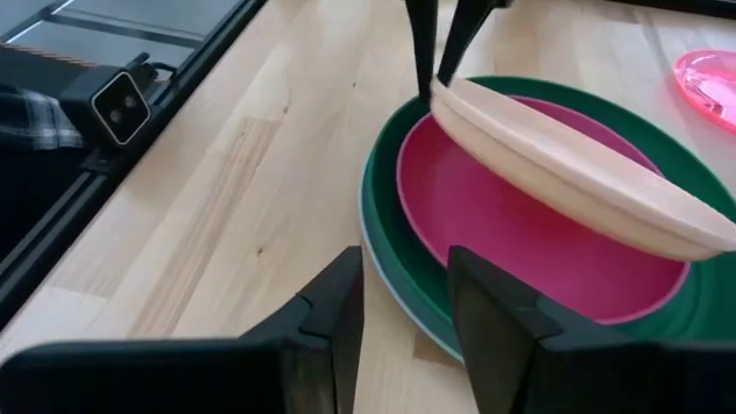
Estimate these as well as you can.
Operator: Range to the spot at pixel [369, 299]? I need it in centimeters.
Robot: Around 23.5cm.
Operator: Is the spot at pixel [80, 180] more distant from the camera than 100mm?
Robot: Yes.
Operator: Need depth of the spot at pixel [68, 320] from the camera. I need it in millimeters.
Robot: Around 218mm.
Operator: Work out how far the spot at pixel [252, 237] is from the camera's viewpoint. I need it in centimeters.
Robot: Around 25.8cm.
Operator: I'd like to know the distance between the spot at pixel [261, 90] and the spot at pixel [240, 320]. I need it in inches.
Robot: Around 8.8in.
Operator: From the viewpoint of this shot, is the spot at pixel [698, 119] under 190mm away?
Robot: No.
